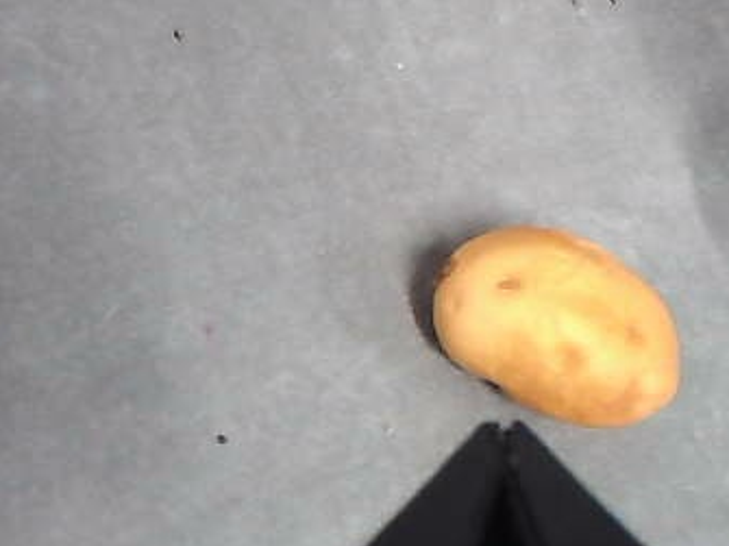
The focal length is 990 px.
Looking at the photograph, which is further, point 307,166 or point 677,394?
point 677,394

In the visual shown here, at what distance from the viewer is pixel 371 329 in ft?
1.18

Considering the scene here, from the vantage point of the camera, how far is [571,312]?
338 mm

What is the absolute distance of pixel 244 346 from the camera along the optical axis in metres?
0.34

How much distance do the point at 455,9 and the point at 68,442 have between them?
0.24 metres

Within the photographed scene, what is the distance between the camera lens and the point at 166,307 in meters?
0.33

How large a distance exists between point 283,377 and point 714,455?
18.6 centimetres

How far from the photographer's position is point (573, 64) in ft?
1.45

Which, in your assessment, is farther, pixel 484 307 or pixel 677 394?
pixel 677 394

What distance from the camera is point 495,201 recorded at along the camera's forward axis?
398 mm

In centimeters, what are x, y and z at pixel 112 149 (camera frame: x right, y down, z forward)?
(-8.3, -4.1, 34.3)

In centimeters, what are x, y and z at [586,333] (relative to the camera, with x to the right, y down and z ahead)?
(7.7, 2.1, 33.8)

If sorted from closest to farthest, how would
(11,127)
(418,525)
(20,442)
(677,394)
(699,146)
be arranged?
(418,525)
(20,442)
(11,127)
(677,394)
(699,146)

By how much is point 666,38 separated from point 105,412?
31.7 centimetres

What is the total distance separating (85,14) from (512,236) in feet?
0.55

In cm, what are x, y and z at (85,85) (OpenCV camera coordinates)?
(-9.2, -6.3, 34.7)

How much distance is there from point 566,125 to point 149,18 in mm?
177

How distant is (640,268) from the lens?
16.40 inches

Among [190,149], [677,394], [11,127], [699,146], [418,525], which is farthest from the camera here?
[699,146]

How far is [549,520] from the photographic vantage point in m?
0.10

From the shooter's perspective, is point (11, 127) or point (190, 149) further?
point (190, 149)

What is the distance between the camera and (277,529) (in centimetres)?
32.1

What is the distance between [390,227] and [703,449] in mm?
160
